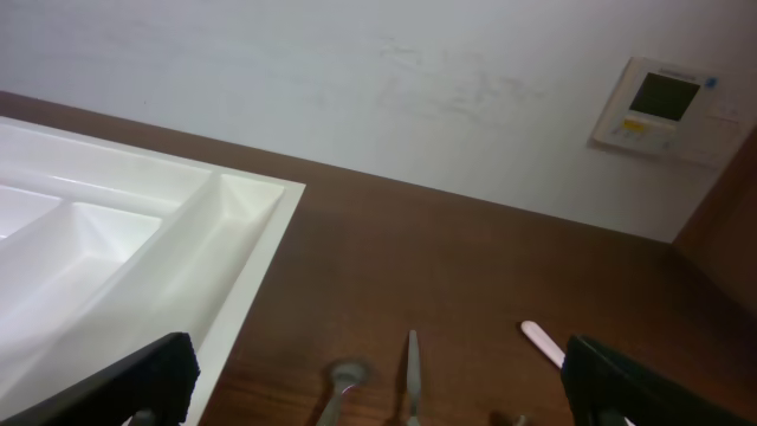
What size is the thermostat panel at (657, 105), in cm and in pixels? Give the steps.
True span: about 13.0 cm
Endpoints: (646, 153), (667, 64)
Apparent span = sqrt((667 - 646)^2 + (153 - 64)^2) = 91 px
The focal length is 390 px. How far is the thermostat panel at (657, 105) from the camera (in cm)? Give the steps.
Depth = focal length * true span / apparent span = 390 * 13.0 / 91 = 55.7 cm
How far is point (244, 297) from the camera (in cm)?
26.4
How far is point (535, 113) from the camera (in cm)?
58.1
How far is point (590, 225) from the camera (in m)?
0.658
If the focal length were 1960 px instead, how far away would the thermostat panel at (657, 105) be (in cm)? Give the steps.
Depth = focal length * true span / apparent span = 1960 * 13.0 / 91 = 280.0 cm
